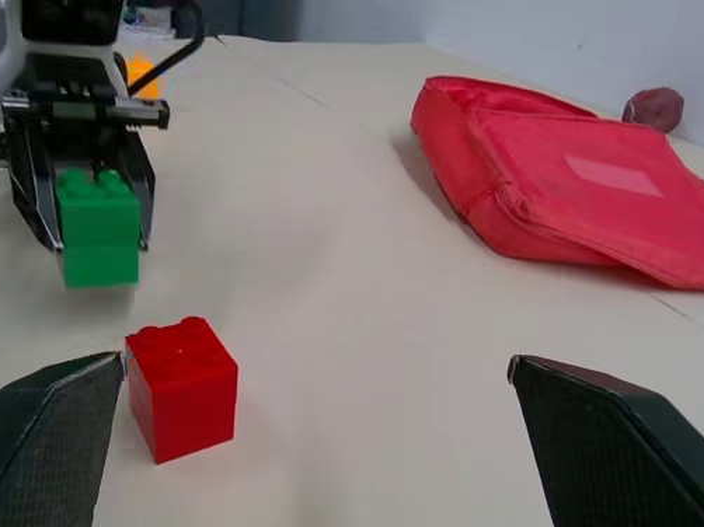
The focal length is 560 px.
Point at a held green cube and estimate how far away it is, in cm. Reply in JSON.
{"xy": [98, 226], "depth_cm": 22.1}
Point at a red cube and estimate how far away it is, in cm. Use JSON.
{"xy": [181, 386], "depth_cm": 18.5}
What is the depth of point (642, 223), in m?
0.373
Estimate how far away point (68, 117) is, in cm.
25.7
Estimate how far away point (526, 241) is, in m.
0.352
